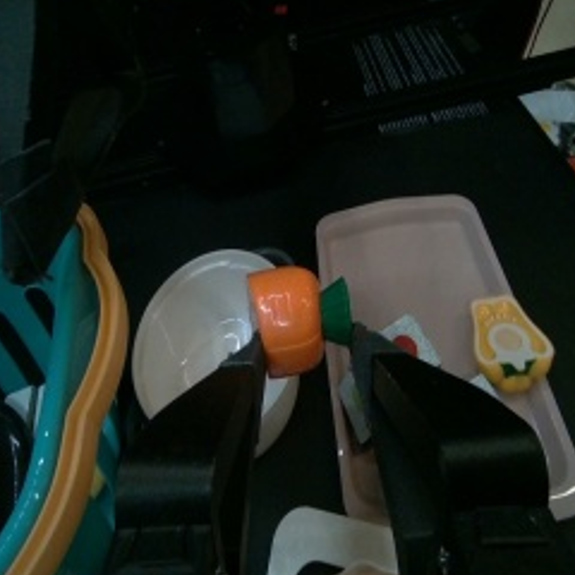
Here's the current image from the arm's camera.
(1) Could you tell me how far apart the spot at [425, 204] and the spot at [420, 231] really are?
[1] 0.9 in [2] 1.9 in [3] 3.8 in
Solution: 1
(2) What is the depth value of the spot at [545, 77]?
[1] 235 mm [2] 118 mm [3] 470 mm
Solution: 3
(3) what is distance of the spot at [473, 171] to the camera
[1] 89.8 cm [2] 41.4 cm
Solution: 2
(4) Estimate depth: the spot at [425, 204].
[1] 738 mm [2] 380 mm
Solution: 2
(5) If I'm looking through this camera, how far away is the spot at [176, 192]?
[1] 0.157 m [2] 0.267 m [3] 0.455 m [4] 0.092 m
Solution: 3
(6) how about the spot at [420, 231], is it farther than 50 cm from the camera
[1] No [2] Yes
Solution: 1
